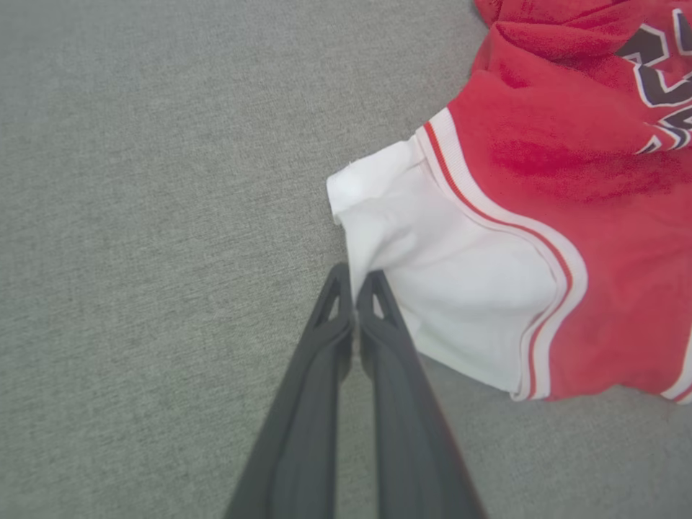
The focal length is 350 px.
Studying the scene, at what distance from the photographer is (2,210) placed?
184 millimetres

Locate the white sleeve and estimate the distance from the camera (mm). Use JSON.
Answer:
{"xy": [443, 267], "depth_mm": 143}

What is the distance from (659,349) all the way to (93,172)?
11.53 inches

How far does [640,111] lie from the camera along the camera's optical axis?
0.181 meters

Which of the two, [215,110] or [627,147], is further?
[215,110]

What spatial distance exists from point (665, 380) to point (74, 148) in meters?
0.322

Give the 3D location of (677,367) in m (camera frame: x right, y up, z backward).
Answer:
(0.151, -0.050, -0.148)

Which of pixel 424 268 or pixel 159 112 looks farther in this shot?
pixel 159 112

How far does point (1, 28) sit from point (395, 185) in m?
0.317

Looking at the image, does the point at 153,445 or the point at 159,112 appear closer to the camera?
the point at 153,445

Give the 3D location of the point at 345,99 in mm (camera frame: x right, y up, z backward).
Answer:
(0, 95, -207)

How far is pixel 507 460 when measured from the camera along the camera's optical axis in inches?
5.99

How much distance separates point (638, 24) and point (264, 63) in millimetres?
232

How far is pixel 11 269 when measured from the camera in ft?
0.567

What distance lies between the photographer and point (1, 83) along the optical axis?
222mm

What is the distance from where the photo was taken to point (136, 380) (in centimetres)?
15.6

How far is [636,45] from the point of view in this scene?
20.1 centimetres

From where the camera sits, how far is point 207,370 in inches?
6.20
